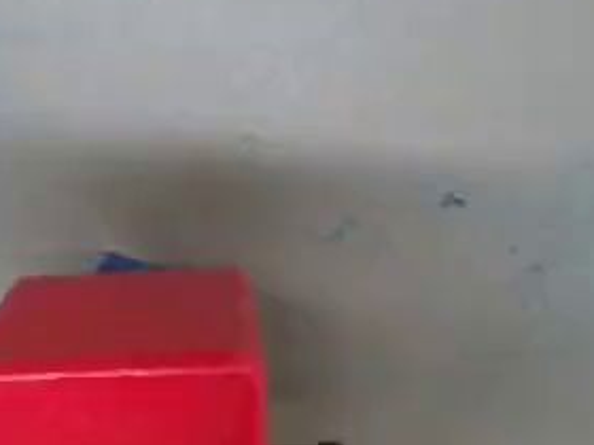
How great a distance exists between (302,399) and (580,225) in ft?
0.316

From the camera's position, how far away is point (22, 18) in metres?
0.223

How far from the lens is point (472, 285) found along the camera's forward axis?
0.251 meters

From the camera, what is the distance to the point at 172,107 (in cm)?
23.2

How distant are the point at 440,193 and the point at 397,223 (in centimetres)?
1.5

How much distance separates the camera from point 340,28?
235mm

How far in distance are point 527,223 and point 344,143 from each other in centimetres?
5.9

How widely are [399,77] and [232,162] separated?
2.10 inches

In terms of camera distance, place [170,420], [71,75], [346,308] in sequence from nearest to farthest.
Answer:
[170,420]
[71,75]
[346,308]

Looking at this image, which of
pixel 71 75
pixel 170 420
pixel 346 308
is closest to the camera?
pixel 170 420

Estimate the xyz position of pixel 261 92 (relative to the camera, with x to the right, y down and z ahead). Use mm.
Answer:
(-10, -37, 235)

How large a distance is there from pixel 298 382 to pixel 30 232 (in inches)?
3.59

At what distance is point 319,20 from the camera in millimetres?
234

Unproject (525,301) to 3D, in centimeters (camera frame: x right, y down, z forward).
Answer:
(6.7, 2.4, 25.3)

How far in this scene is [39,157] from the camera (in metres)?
0.230

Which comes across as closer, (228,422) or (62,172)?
(228,422)

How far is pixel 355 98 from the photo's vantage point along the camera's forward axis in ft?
0.781

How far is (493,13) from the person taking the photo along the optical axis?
23.9 cm

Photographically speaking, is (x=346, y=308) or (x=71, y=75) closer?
(x=71, y=75)

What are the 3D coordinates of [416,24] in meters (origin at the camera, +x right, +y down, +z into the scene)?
(0.033, -0.056, 0.237)

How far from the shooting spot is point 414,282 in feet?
0.815

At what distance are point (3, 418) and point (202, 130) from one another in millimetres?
135

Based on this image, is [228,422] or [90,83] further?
[90,83]
